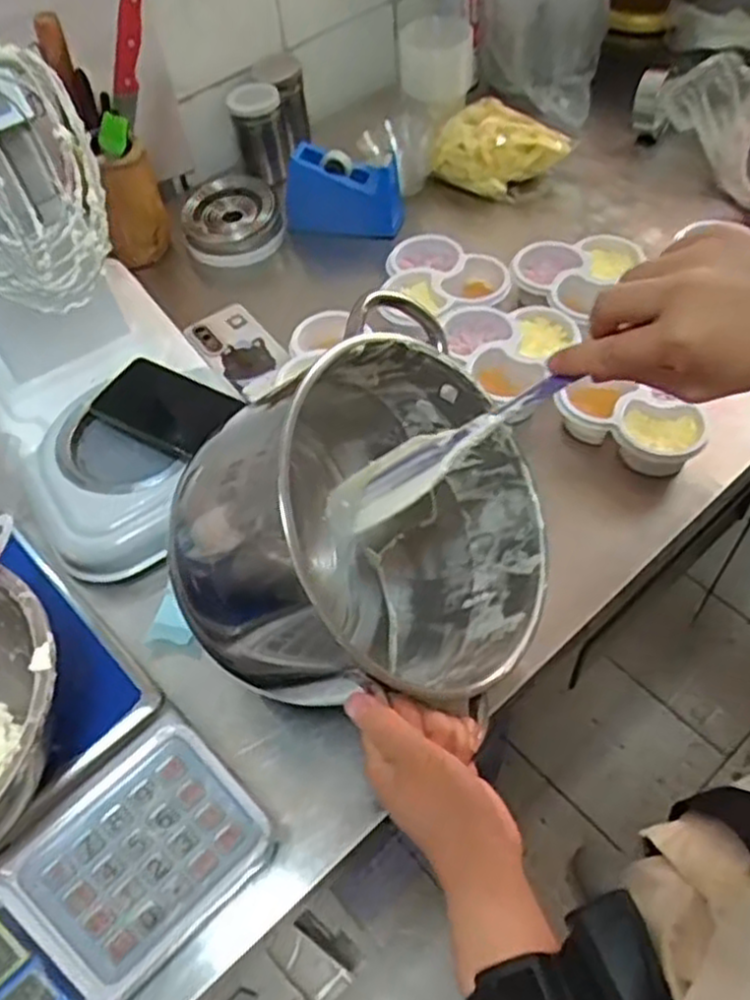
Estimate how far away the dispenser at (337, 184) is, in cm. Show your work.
Opposite edges: (285, 200), (403, 200)
Physical span ≈ 14.6 cm
Span in the image = 403 - 285 = 118 px
Focal length ≈ 760 px
Depth = focal length · physical span / span in the image = 760 · 14.6 / 118 = 94.0 cm
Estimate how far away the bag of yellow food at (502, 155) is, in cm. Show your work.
Opposite edges: (446, 122), (546, 173)
Physical span ≈ 14.5 cm
Span in the image = √((546 - 446)² + (173 - 122)²) = 112 px
Depth = focal length · physical span / span in the image = 760 · 14.5 / 112 = 98.4 cm
